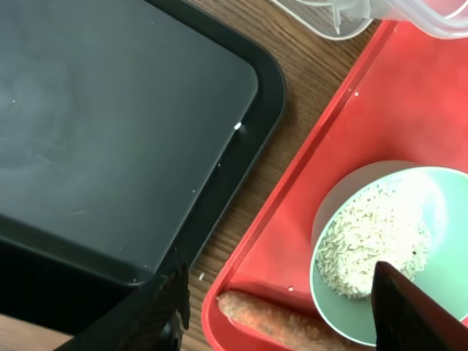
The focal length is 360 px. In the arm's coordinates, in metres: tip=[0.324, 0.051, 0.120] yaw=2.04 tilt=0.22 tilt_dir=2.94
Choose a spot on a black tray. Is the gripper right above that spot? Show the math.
Black tray: at (34, 274)
Where the gripper would land: (252, 155)
Gap right in the image ≈ -0.138 m
Gap up in the image ≈ -0.077 m
Image right, in the arm's axes = (cos(yaw), sin(yaw)) = (cos(2.04), sin(2.04)) = (-0.452, 0.892)
Image up, in the arm's axes = (-sin(yaw), cos(yaw)) = (-0.892, -0.452)
Move = gap right × image right + gap up × image up = -0.138 × (-0.452, 0.892) + (-0.077) × (-0.892, -0.452) = (0.131, -0.088) m
Goal = tip + move = (0.324, 0.051) + (0.131, -0.088) = (0.455, -0.037) m
Length of the move = √(0.131² + (-0.088)²) = 0.158 m
Lined up (within 0.02 m)? 0.158 ≥ 0.02, so no
